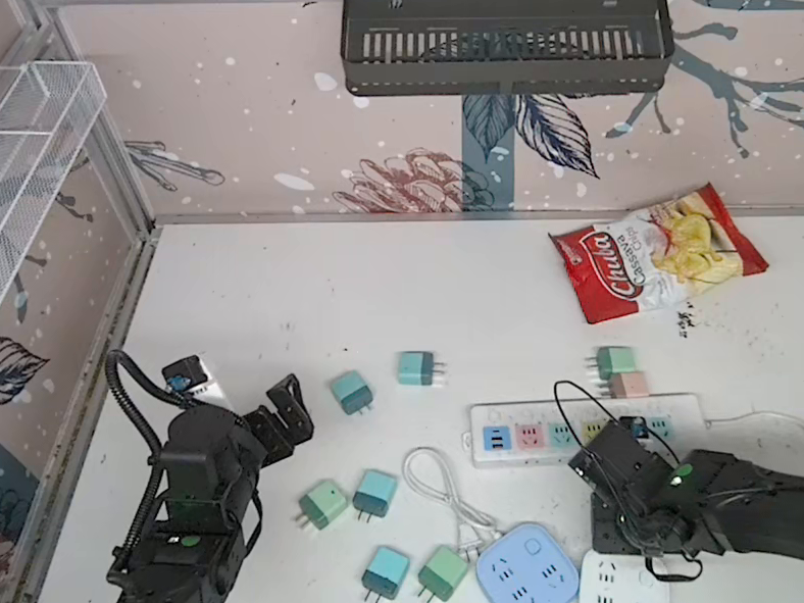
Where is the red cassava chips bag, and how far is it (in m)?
(642, 259), 1.122 m
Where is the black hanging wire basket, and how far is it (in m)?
(398, 41), 0.956 m
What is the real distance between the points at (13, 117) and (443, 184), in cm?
61.6
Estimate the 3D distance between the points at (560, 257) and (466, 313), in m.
0.181
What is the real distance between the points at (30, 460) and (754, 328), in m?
1.020
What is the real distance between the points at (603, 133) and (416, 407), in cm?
51.8
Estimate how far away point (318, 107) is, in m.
1.122
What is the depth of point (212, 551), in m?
0.626
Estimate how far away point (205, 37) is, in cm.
104.3
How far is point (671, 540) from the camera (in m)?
0.645
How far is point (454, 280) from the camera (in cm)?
115.2
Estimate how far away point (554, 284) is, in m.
1.143
